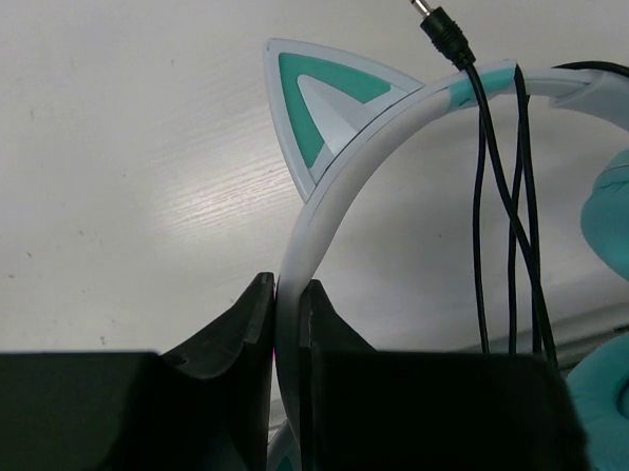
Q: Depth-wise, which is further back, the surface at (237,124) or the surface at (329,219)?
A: the surface at (237,124)
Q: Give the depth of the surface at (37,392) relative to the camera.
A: 0.032 m
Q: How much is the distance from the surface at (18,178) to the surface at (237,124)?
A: 0.181 m
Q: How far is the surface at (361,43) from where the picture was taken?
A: 0.275 m
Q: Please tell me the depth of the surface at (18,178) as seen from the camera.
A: 0.314 m
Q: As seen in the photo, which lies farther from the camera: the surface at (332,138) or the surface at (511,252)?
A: the surface at (511,252)
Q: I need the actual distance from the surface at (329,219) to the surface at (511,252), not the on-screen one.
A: 0.198 m
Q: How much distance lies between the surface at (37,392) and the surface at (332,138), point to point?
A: 0.111 m
